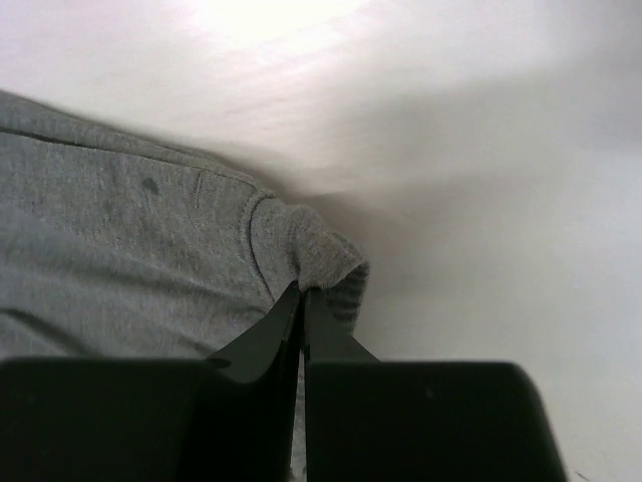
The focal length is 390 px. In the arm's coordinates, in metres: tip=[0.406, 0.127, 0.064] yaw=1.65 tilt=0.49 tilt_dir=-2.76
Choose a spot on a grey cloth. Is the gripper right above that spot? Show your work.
Grey cloth: pixel (145, 250)
Spot straight below the gripper: (325, 236)
Gap right in the image ≈ -0.091 m
Gap up in the image ≈ -0.009 m
Image right, in the arm's axes = (cos(yaw), sin(yaw)) = (cos(1.65), sin(1.65)) = (-0.079, 0.997)
Image up, in the arm's axes = (-sin(yaw), cos(yaw)) = (-0.997, -0.079)
Move = gap right × image right + gap up × image up = -0.091 × (-0.079, 0.997) + (-0.009) × (-0.997, -0.079) = (0.016, -0.090) m
New position = tip + move = (0.406, 0.127) + (0.016, -0.090) = (0.422, 0.037) m
Distance to move = √(0.016² + (-0.090)²) = 0.091 m
Lined up (within 0.02 m)? 0.091 ≥ 0.02, so no
